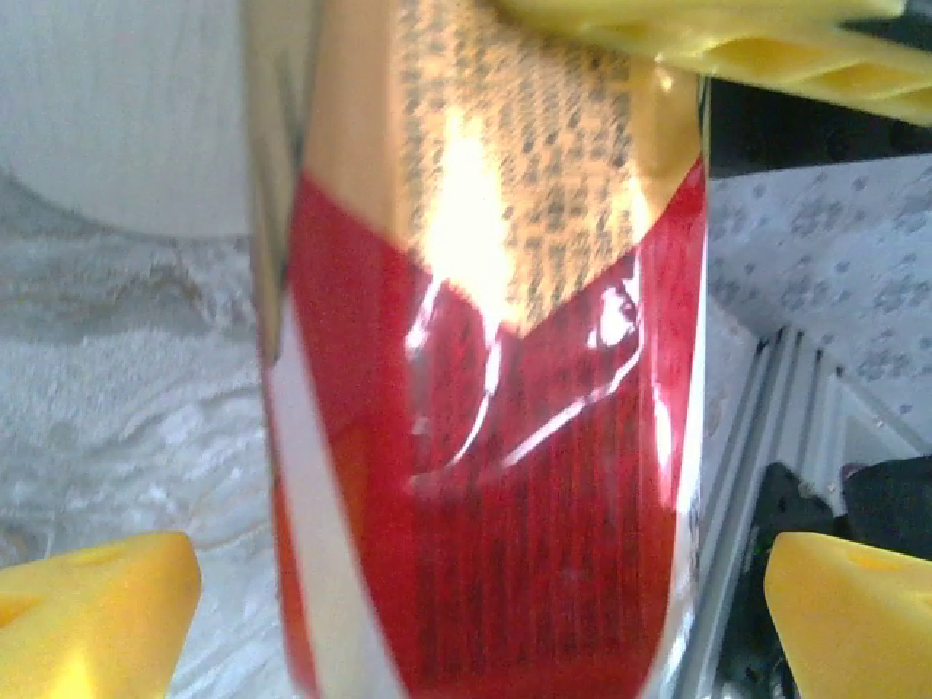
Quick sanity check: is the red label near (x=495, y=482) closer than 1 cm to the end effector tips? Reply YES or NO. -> NO.
